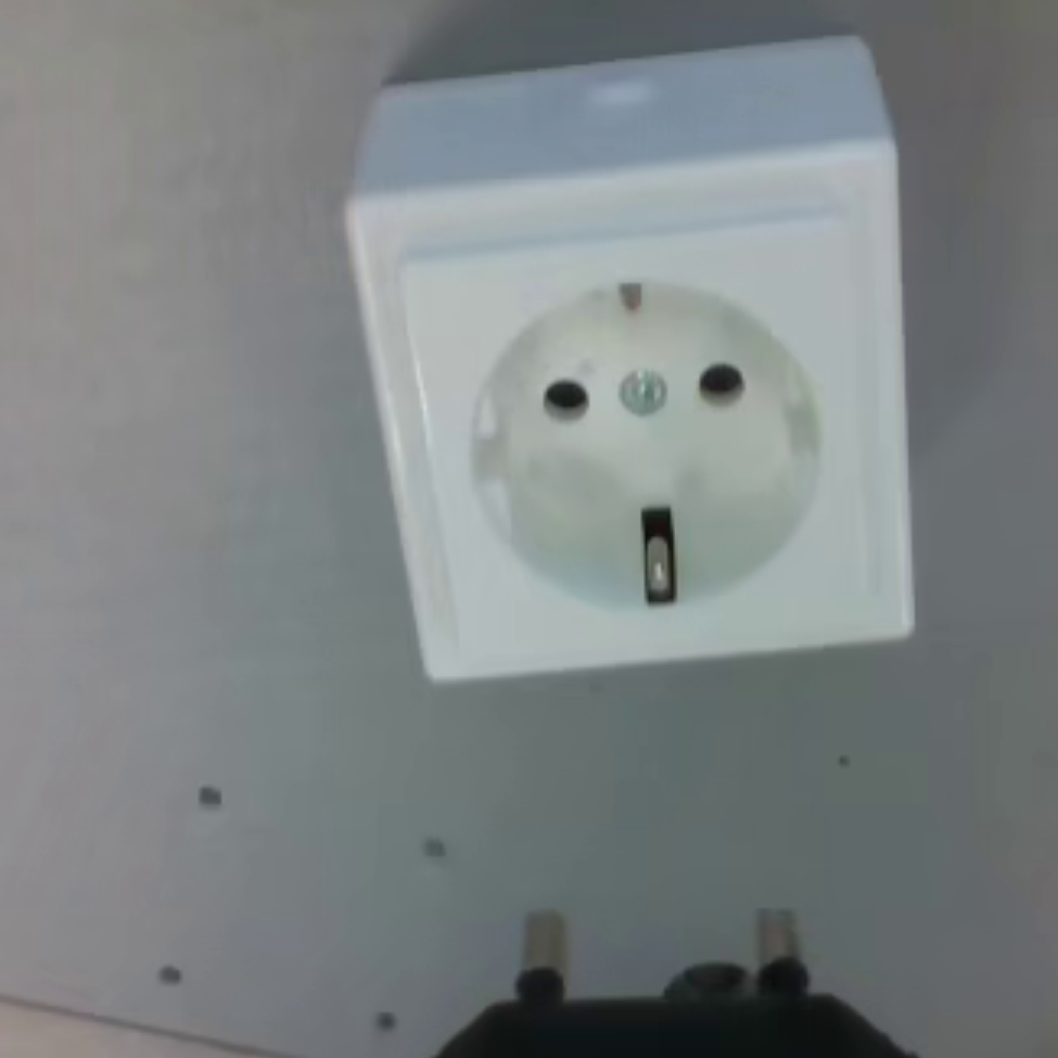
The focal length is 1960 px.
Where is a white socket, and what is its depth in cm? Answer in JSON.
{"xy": [626, 265], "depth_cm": 21.4}
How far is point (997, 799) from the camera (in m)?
0.31
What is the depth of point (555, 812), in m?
0.31
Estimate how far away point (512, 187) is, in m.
0.21
